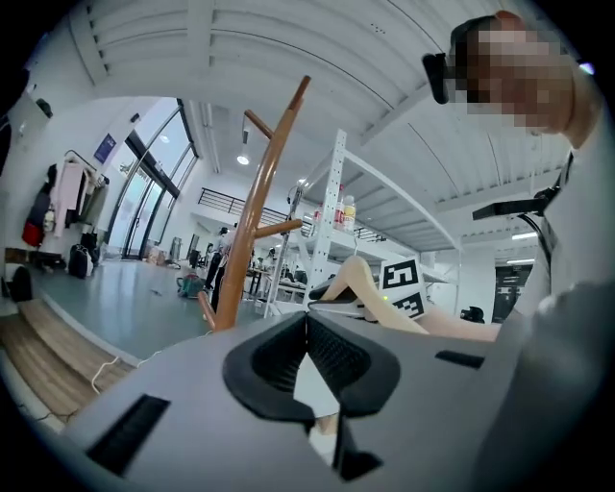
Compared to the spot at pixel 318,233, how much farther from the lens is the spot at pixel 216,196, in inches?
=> 195.4
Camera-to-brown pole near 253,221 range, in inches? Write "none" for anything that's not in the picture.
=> 8.7
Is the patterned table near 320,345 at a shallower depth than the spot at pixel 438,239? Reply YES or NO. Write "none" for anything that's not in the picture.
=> none
